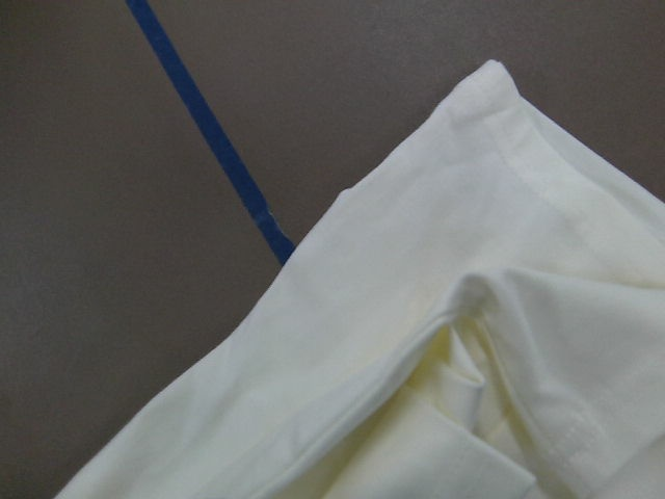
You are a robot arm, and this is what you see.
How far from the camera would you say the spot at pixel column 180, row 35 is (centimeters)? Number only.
24.4
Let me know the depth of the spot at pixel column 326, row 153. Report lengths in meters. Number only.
0.219
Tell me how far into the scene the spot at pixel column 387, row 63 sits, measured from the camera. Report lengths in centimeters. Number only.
21.6
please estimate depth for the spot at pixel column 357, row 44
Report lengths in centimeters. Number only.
22.1
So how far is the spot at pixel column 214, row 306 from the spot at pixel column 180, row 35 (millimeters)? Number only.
138
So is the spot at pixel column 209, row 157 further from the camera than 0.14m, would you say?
yes
